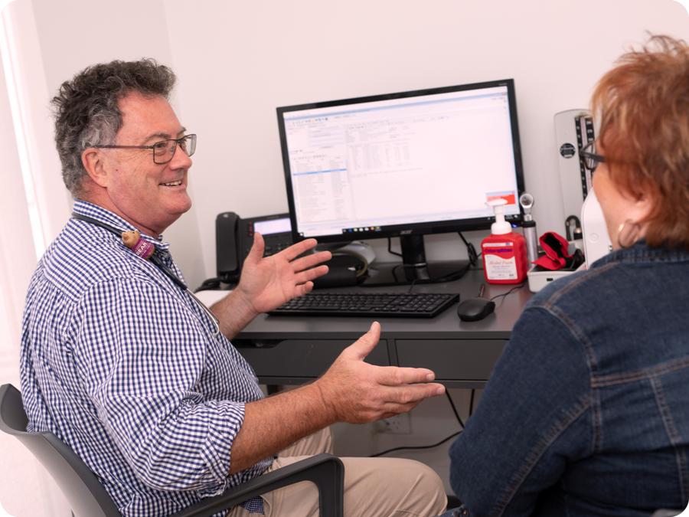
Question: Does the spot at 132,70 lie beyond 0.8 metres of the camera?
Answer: yes

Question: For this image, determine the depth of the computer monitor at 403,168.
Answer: 1.95 metres

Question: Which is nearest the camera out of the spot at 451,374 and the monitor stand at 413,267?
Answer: the spot at 451,374

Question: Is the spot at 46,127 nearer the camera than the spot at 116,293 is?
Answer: no

